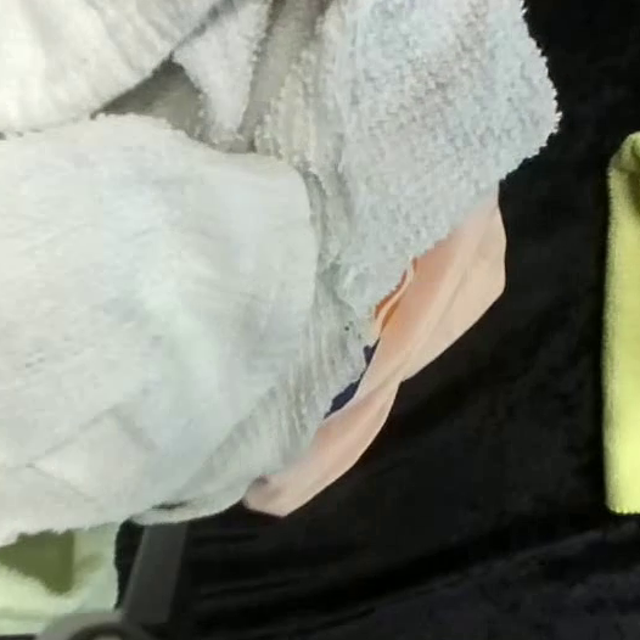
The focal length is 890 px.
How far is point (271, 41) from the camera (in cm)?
21.5
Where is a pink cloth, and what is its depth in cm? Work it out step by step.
Pixel: (450, 286)
Endpoints: (257, 510), (502, 225)
Apparent size = √((502 − 257)² + (510 − 225)²) = 376 px
True size ≈ 15.4 cm
Distance from the camera = focal length × true size ÷ apparent size = 890 × 15.4 ÷ 376 = 36.5 cm
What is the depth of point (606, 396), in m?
0.399
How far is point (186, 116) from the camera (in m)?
0.230
